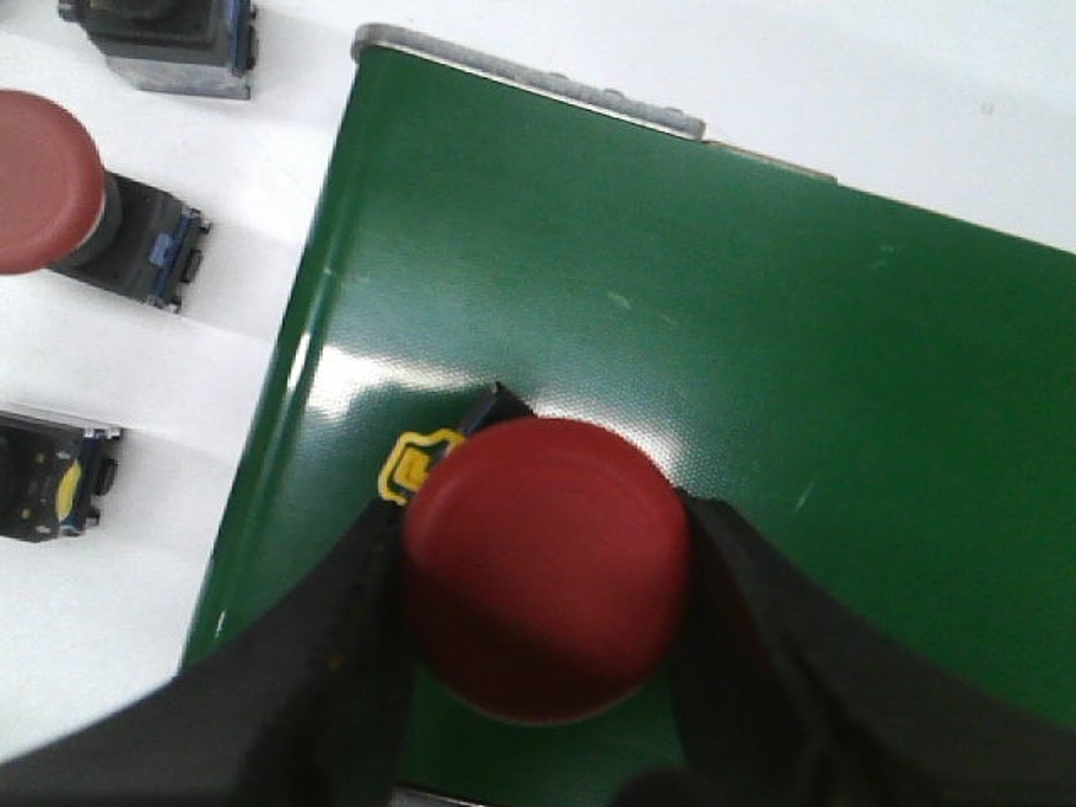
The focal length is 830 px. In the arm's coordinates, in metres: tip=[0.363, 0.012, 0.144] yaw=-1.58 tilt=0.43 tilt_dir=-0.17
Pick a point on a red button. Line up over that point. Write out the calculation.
Red button: pixel (51, 163)
Going straight down, the gripper lands at: (536, 604)
Offset right in the image: about -0.096 m
Offset up in the image: about 0.075 m
Image right, in the arm's axes = (cos(yaw), sin(yaw)) = (cos(-1.58), sin(-1.58)) = (-0.009, -1.000)
Image up, in the arm's axes = (-sin(yaw), cos(yaw)) = (1.000, -0.009)
Move = offset right * image right + offset up * image up = -0.096 * (-0.009, -1.000) + 0.075 * (1.000, -0.009) = (0.076, 0.095) m
New position = tip + move = (0.363, 0.012) + (0.076, 0.095) = (0.439, 0.107) m
Distance to move = sqrt(0.076^2 + 0.095^2) = 0.122 m
Lined up before the move (within 0.02 m)? 0.122 >= 0.02, so no
